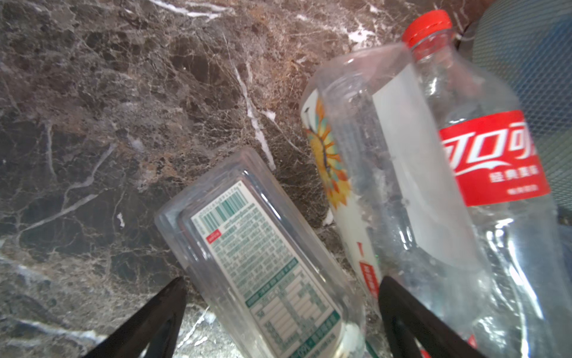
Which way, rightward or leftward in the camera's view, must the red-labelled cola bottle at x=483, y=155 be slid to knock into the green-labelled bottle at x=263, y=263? leftward
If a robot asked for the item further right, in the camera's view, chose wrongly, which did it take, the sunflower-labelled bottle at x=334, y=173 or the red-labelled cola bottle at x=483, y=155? the sunflower-labelled bottle
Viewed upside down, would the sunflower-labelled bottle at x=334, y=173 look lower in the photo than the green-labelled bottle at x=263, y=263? yes
